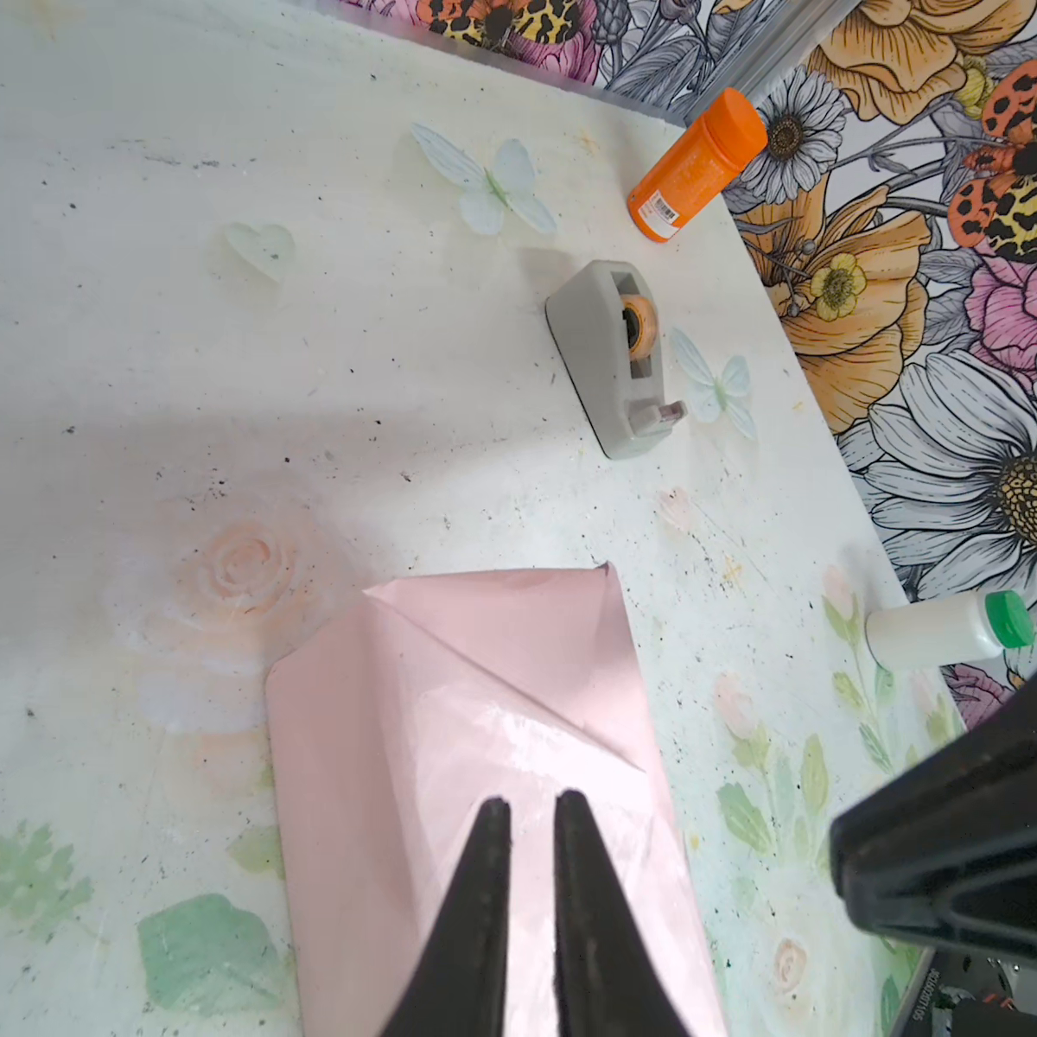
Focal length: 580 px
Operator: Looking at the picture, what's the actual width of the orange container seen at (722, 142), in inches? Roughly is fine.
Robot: It measures about 2 in.
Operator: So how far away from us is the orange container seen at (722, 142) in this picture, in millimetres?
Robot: I'd estimate 450 mm.
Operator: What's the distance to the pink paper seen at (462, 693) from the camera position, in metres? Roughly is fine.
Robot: It's about 0.14 m away.
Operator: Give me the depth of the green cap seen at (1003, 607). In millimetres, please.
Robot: Around 438 mm.
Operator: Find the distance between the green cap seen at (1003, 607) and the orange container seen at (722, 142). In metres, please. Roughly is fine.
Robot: roughly 0.39 m
